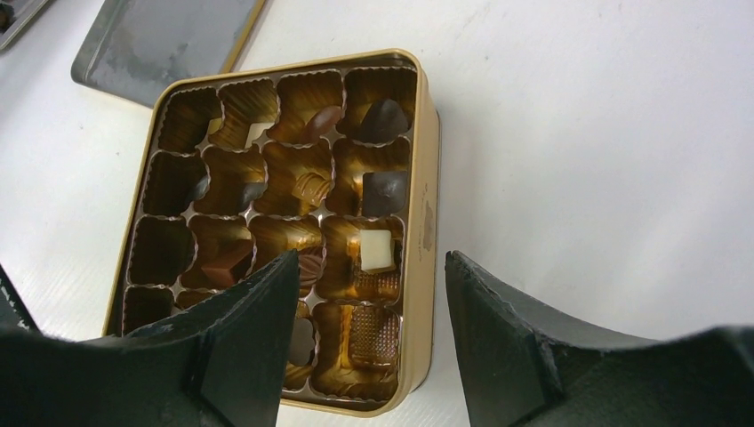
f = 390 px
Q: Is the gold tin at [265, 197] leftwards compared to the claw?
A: Yes.
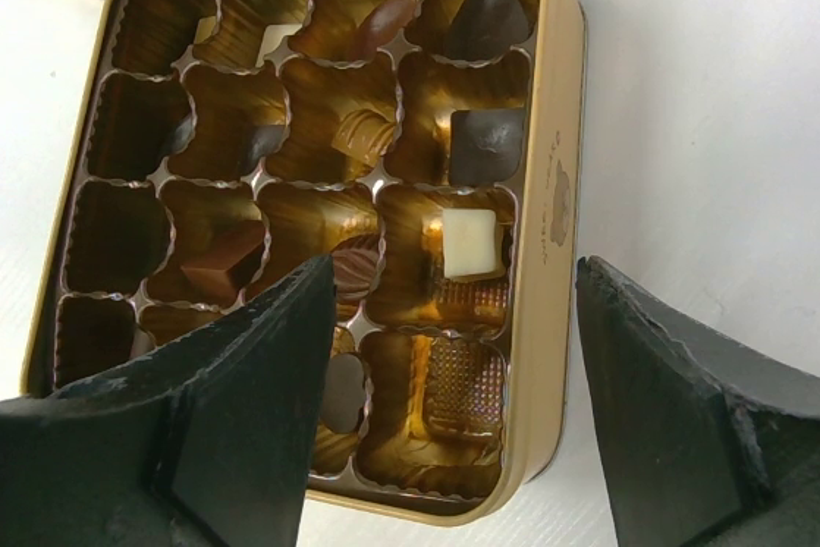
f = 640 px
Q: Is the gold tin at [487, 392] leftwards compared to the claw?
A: No.
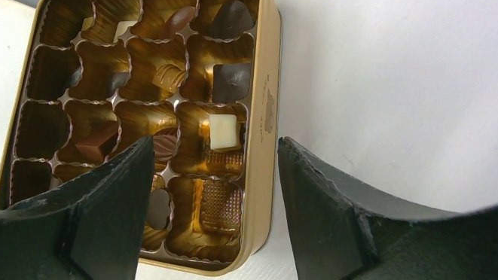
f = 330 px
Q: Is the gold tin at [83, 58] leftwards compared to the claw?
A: Yes.
